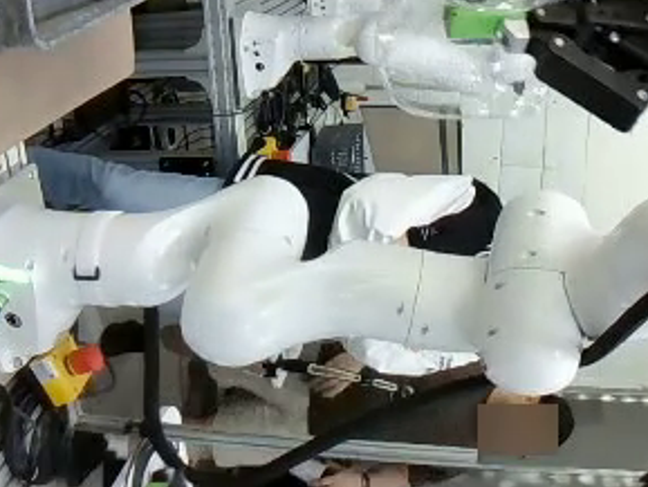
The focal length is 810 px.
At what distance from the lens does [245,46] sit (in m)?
2.033

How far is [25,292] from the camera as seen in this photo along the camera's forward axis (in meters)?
0.926

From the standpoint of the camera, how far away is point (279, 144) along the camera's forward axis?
2337mm

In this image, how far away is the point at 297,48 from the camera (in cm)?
213.6

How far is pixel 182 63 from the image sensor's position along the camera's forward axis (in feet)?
6.607

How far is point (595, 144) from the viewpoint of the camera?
11.766 ft

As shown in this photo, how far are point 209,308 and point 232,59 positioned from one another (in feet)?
4.211

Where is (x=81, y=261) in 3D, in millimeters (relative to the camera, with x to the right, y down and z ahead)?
(-278, 19, 906)

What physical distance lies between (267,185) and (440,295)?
25.9cm

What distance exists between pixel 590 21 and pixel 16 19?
497 mm

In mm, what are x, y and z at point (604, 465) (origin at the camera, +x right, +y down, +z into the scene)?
(1451, 1147, 3944)

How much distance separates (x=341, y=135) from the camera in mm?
2823

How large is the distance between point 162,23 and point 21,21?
151.8 cm

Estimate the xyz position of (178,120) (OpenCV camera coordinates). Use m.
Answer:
(-0.494, -0.419, 2.710)

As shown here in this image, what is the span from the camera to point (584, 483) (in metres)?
3.838

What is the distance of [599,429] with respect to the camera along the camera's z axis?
415.3 centimetres
